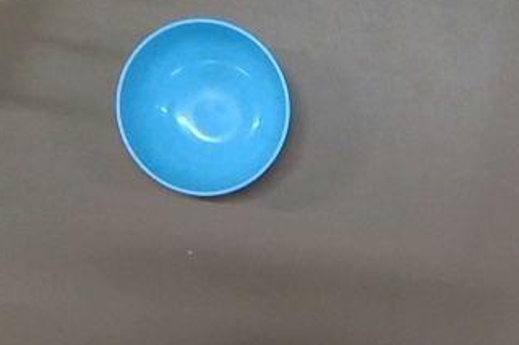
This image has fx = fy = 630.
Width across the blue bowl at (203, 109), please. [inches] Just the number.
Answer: 5.3
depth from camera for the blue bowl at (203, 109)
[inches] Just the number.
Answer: 20.6
